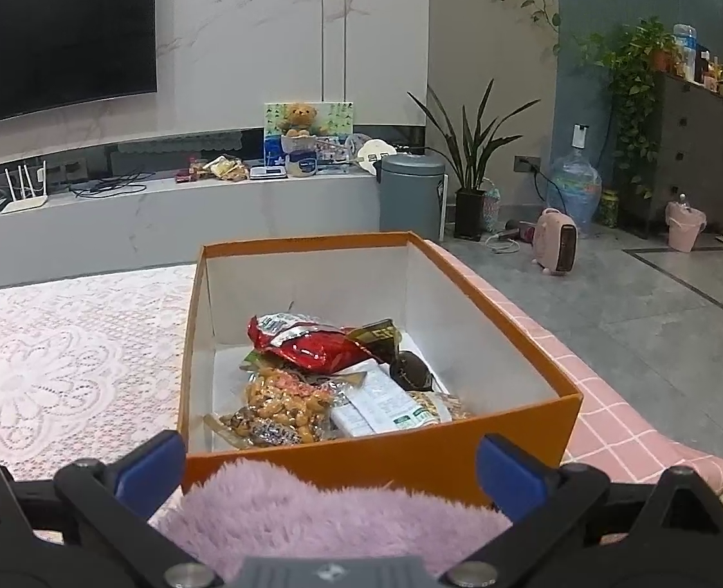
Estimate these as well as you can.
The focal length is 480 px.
### From the point at column 219, row 37, how far is the point at column 496, row 360? (Unit: meters) Return JSON.
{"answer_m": 1.92}

### How far from the camera would you say the point at column 107, row 74 is? (Unit: meters) Return JSON.
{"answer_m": 1.59}

### Depth reading at the point at column 496, row 360? (Unit: meters) Return JSON.
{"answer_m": 0.34}

